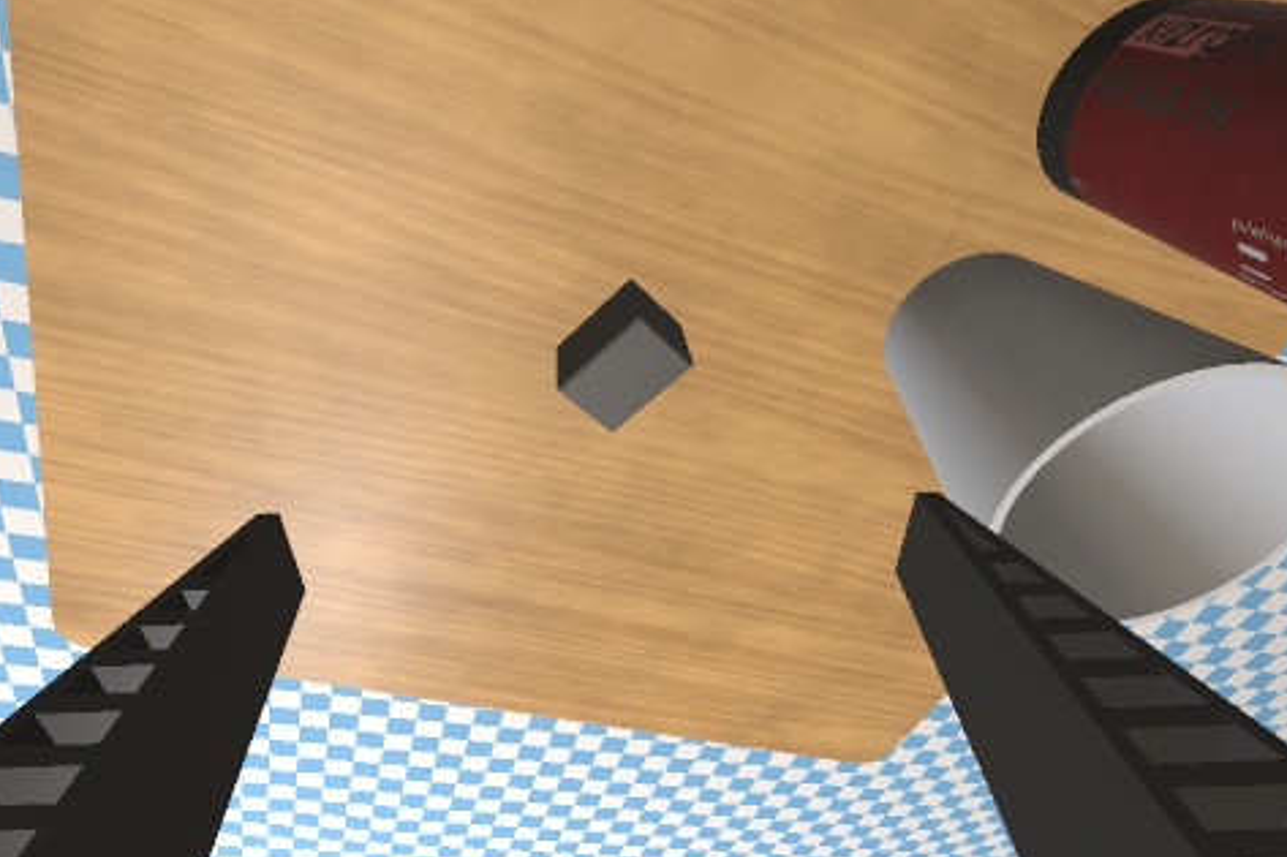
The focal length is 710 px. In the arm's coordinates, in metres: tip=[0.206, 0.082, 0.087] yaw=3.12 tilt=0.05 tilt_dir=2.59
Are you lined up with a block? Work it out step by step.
Block: at (621, 357)
Spot straight below the gripper: (574, 246)
Gap right in the picture ≈ 0.013 m
Gap up in the picture ≈ -0.025 m
Picture right, in the arm's axes = (cos(yaw), sin(yaw)) = (cos(3.12), sin(3.12)) = (-1.000, 0.022)
Picture up, in the arm's axes = (-sin(yaw), cos(yaw)) = (-0.022, -1.000)
Move = gap right × picture right + gap up × picture up = 0.013 × (-1.000, 0.022) + (-0.025) × (-0.022, -1.000) = (-0.012, 0.025) m
New position = tip + move = (0.206, 0.082) + (-0.012, 0.025) = (0.194, 0.107) m
Length of the move = √((-0.012)² + 0.025²) = 0.028 m
Lined up (within 0.02 m)? 0.028 ≥ 0.02, so no
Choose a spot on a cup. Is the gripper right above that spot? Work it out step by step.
Cup: at (1135, 474)
Spot straight below the gripper: (574, 246)
Gap right in the picture ≈ 0.171 m
Gap up in the picture ≈ -0.058 m
Picture right, in the arm's axes = (cos(yaw), sin(yaw)) = (cos(3.12), sin(3.12)) = (-1.000, 0.022)
Picture up, in the arm's axes = (-sin(yaw), cos(yaw)) = (-0.022, -1.000)
Move = gap right × picture right + gap up × picture up = 0.171 × (-1.000, 0.022) + (-0.058) × (-0.022, -1.000) = (-0.170, 0.062) m
New position = tip + move = (0.206, 0.082) + (-0.170, 0.062) = (0.036, 0.144) m
Length of the move = √((-0.170)² + 0.062²) = 0.181 m
Lined up (within 0.02 m)? 0.181 ≥ 0.02, so no
